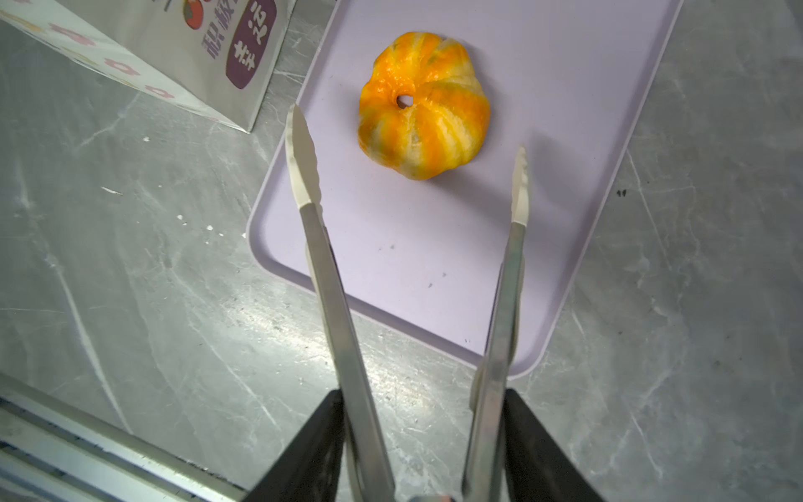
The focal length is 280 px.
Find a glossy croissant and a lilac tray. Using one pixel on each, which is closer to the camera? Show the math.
Glossy croissant: at (425, 138), depth ≈ 20.5 cm
Lilac tray: at (564, 58), depth ≈ 25.0 cm
Depths: 20.5 < 25.0
Closer to the camera: glossy croissant
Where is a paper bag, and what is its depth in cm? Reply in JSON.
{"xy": [190, 51], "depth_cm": 16.8}
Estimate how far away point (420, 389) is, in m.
0.25
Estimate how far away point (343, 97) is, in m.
0.25
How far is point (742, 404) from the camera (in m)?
0.26
